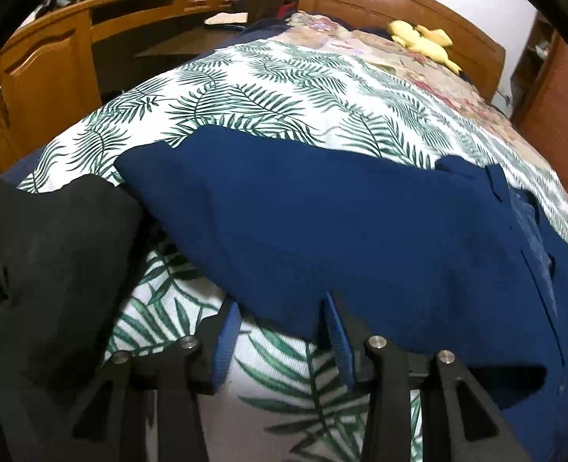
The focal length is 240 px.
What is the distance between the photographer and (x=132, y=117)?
196mm

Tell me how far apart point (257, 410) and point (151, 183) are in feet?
0.402

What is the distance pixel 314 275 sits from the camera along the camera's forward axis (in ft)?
0.370

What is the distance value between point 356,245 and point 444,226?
72mm

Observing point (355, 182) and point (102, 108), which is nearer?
point (355, 182)

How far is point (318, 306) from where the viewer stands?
10.8cm

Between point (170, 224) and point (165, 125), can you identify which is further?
point (165, 125)

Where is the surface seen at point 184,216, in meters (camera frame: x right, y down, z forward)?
(-0.050, -0.008, 0.111)

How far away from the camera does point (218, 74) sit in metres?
0.284

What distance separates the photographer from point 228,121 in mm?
199

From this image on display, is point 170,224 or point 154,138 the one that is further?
point 154,138

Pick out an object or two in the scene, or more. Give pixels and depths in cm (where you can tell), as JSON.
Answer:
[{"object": "black cloth", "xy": [47, 257]}, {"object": "sleeve fabric", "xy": [326, 225], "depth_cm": 12.5}]

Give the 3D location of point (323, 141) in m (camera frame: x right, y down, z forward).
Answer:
(0.033, -0.076, 0.191)

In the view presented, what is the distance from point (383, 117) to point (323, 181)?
0.616ft

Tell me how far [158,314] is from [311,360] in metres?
0.072

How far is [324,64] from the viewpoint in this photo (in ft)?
1.285

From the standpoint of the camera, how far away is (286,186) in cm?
13.4

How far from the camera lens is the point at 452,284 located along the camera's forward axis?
113mm
